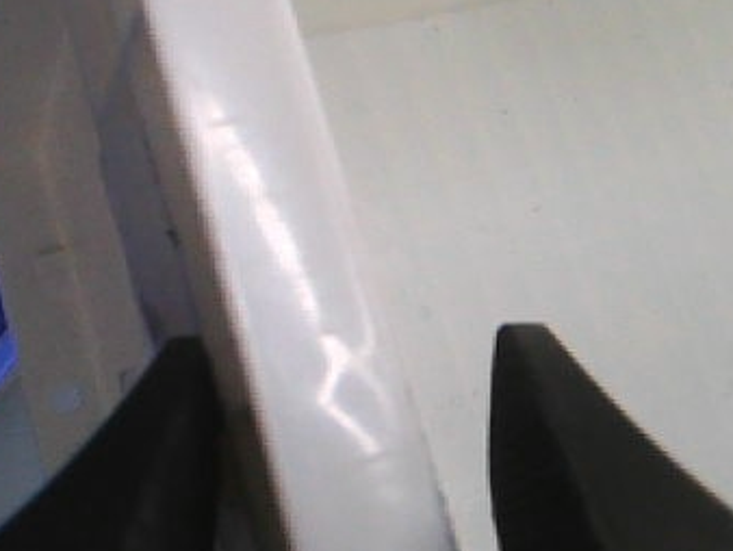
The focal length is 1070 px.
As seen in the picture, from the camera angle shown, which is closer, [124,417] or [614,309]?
[124,417]

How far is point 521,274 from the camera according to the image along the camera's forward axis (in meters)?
0.33

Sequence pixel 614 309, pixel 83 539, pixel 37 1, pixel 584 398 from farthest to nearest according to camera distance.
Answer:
pixel 614 309 > pixel 37 1 > pixel 584 398 > pixel 83 539

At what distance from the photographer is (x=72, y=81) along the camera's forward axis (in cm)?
15.6

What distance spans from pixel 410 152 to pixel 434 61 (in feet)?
0.10

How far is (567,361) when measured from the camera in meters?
0.11

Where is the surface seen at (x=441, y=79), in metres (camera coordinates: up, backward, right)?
(0.061, -0.330, 0.023)

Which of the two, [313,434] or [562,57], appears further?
[562,57]

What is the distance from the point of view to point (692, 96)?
36.6 cm

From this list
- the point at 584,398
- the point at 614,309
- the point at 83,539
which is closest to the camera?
the point at 83,539

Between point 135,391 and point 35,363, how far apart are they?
13.0cm

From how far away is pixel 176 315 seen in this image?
0.12 metres

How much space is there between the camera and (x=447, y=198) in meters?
0.33

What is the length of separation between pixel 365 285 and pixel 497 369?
2.5 centimetres

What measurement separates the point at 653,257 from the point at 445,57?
9.3 cm

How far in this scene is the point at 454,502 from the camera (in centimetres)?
38.7

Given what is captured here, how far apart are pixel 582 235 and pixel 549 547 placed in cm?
26.9

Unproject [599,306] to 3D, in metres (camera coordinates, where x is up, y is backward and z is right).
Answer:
(-0.009, -0.336, 0.072)

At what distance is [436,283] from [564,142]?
68mm

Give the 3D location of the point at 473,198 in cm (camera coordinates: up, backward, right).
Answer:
(2.4, -33.0, 3.3)

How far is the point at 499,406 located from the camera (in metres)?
0.12

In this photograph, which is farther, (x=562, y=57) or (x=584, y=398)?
(x=562, y=57)

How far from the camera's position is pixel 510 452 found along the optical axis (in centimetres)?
10.7
